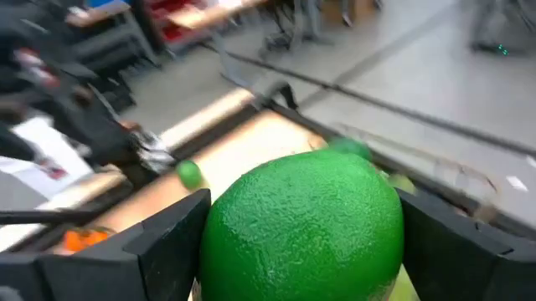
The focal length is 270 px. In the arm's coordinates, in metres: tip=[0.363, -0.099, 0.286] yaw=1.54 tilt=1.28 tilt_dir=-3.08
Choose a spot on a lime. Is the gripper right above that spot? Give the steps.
Lime: at (303, 226)
Where the gripper would land: (295, 197)
Offset right in the picture ≈ 0.005 m
Offset up in the picture ≈ -0.028 m
Picture right, in the arm's axes = (cos(yaw), sin(yaw)) = (cos(1.54), sin(1.54)) = (0.031, 1.000)
Picture up, in the arm's axes = (-sin(yaw), cos(yaw)) = (-1.000, 0.031)
Move = offset right × picture right + offset up × picture up = 0.005 × (0.031, 1.000) + (-0.028) × (-1.000, 0.031) = (0.028, 0.004) m
Target = tip + move = (0.363, -0.099) + (0.028, 0.004) = (0.391, -0.095) m
Distance to move = √(0.028² + 0.004²) = 0.028 m
Lined up (within 0.02 m)? 0.028 ≥ 0.02, so no
